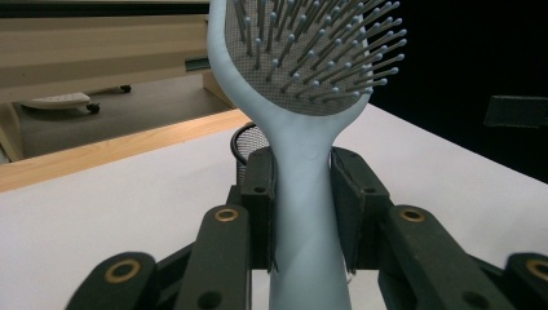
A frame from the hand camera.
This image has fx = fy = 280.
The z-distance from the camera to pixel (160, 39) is one thousand two hundred ninety-five millimetres.
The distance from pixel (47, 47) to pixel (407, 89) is one thousand three hundred thirty-nine millimetres.
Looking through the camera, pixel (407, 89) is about nine hundred thirty millimetres away.
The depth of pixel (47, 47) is one thousand sixty-nine millimetres.
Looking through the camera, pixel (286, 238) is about eighty-one millimetres away.
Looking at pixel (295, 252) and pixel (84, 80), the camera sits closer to pixel (295, 252).
